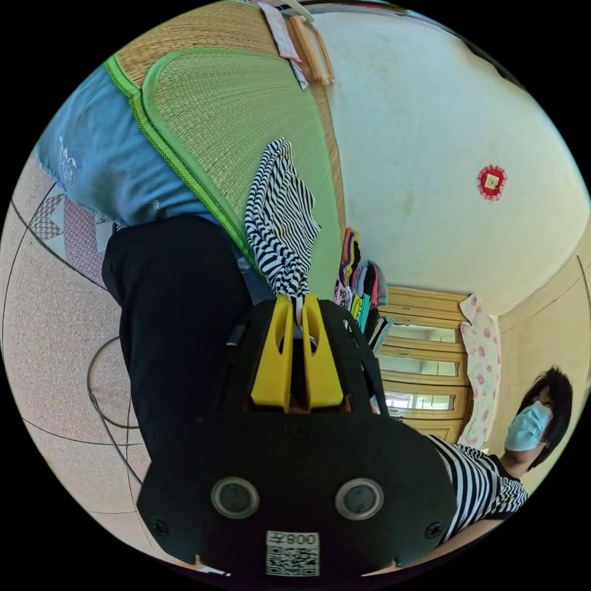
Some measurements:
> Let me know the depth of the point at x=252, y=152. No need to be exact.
29 cm, roughly.
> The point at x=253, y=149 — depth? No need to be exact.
Somewhere near 29 cm.
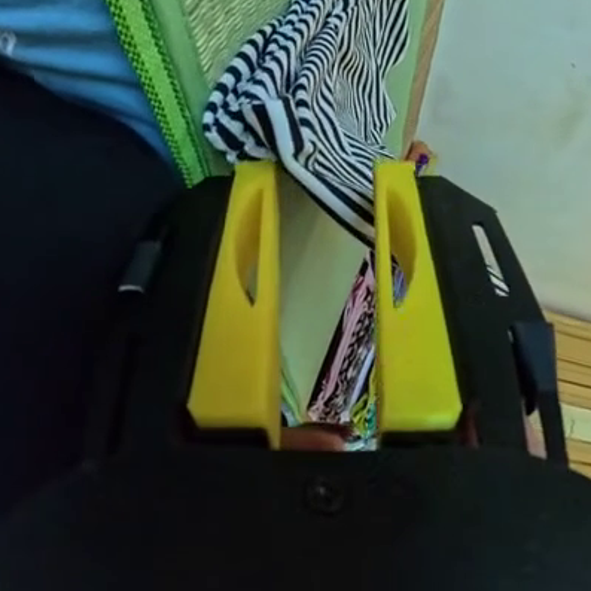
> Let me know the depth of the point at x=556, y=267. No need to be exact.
220 cm, roughly.
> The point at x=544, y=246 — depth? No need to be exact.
Somewhere near 210 cm.
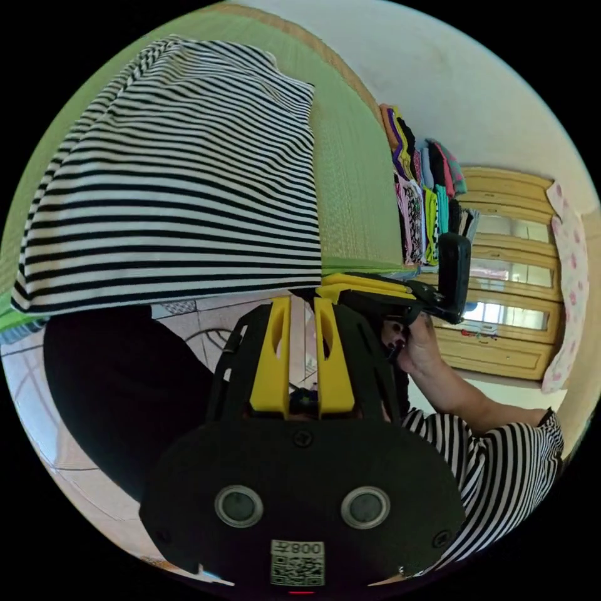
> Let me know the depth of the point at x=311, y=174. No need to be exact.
32 cm, roughly.
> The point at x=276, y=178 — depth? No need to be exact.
Somewhere near 26 cm.
